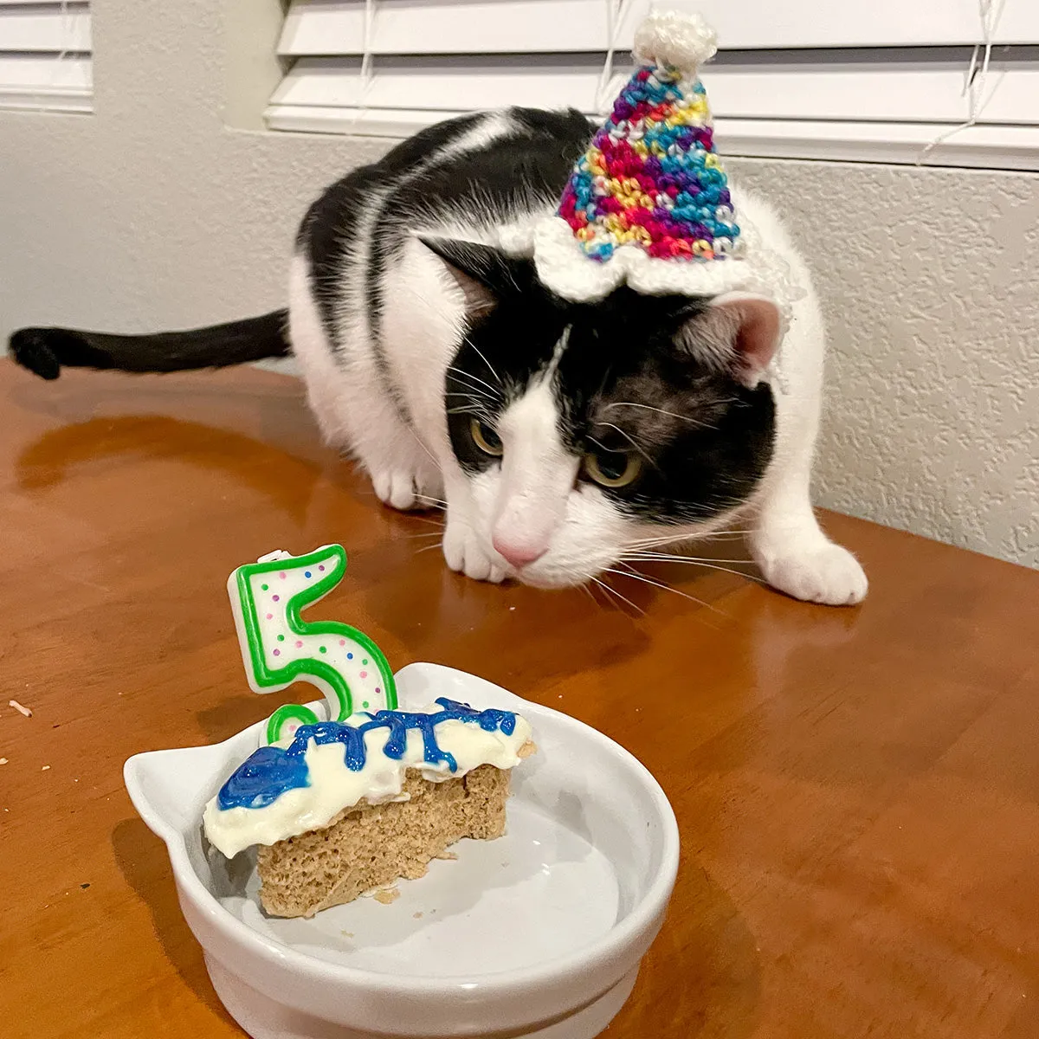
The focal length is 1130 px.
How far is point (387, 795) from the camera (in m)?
0.23
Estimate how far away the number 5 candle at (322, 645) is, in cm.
26.1
